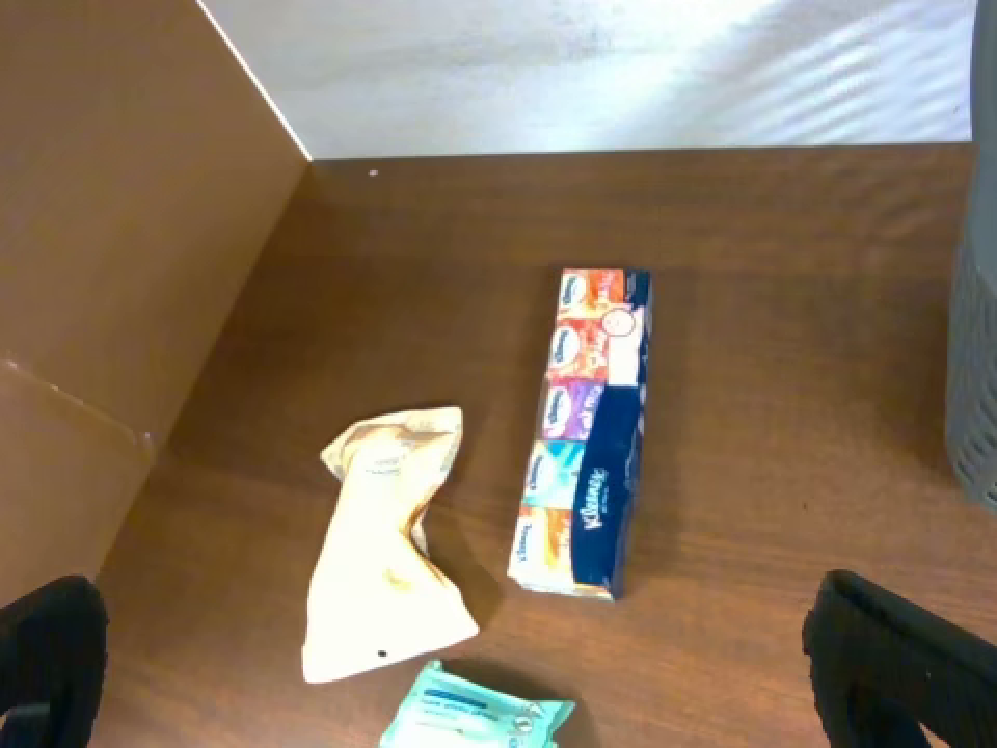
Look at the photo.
After a horizontal flip of this photo, the tissue pack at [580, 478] would be on which side of the gripper: right or left?
Options: right | left
left

From the camera's view, which way should the gripper move to get away from the tissue pack: right or left?
Options: right | left
left

